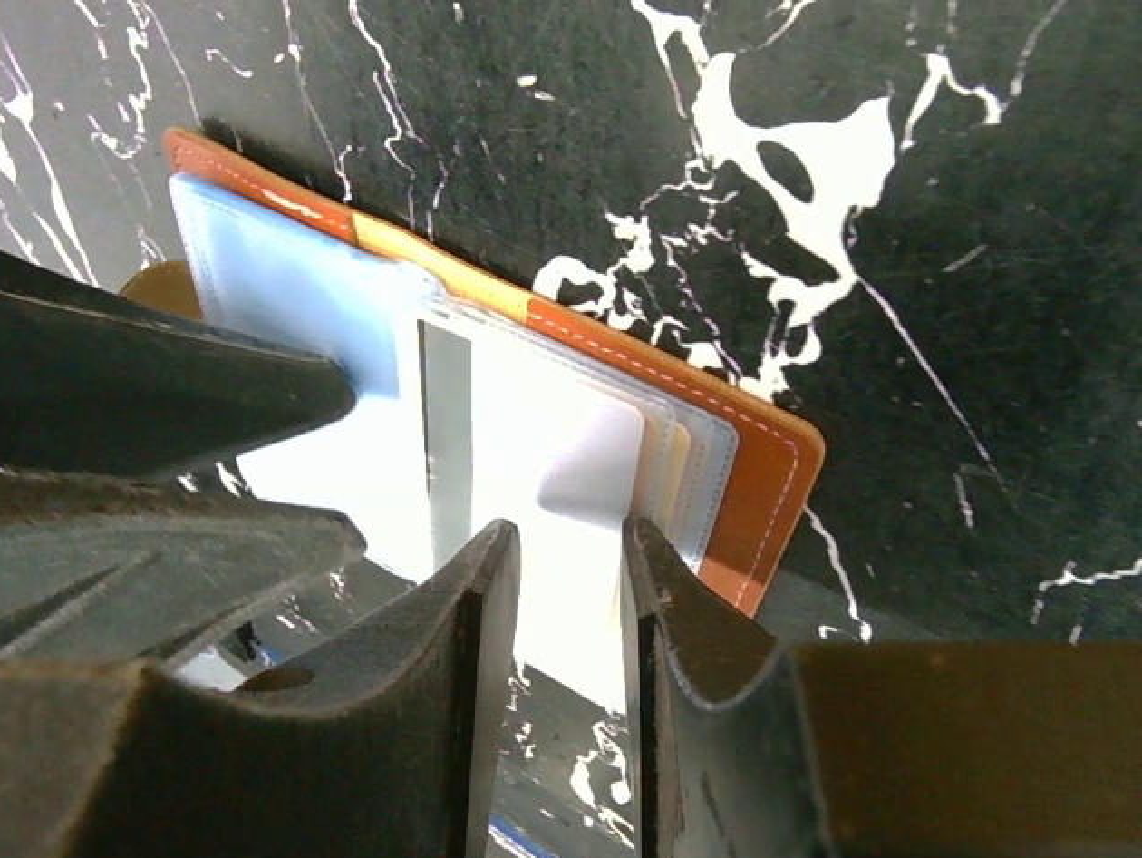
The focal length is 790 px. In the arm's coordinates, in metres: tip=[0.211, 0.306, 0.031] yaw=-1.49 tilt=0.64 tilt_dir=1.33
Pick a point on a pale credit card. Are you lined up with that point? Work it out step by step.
Pale credit card: at (553, 427)
Where the gripper would land if it went straight down: (605, 496)
Gap right in the image ≈ -0.013 m
Gap up in the image ≈ 0.012 m
Image right, in the arm's axes = (cos(yaw), sin(yaw)) = (cos(-1.49), sin(-1.49)) = (0.081, -0.997)
Image up, in the arm's axes = (-sin(yaw), cos(yaw)) = (0.997, 0.081)
Move = gap right × image right + gap up × image up = -0.013 × (0.081, -0.997) + 0.012 × (0.997, 0.081) = (0.011, 0.014) m
New position = tip + move = (0.211, 0.306) + (0.011, 0.014) = (0.222, 0.320) m
Distance to move = √(0.011² + 0.014²) = 0.018 m
Lined up (within 0.02 m)? 0.018 < 0.02, so yes
